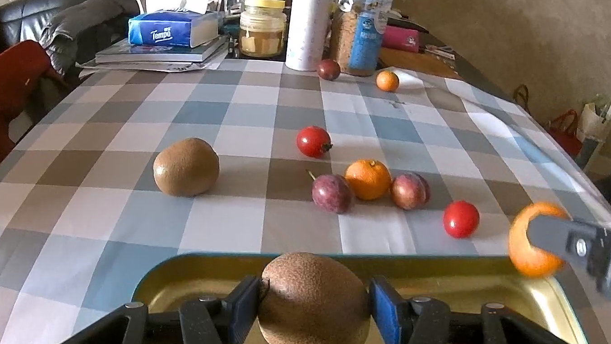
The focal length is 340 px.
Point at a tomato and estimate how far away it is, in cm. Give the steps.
Position in the image: (461, 218)
Edges: (461, 200), (461, 238)
Size in the image = 238 − 200 = 38 px
Actual size ≈ 3.4 cm
Depth = focal length × actual size ÷ size in the image = 340 × 3.4 ÷ 38 = 30.4 cm
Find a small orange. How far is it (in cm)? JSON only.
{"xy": [388, 82], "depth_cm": 52.1}
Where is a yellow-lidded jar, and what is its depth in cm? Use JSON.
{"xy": [263, 21], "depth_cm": 53.8}
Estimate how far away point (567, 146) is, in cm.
179.6
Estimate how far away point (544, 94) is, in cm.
172.5
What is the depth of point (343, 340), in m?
0.125
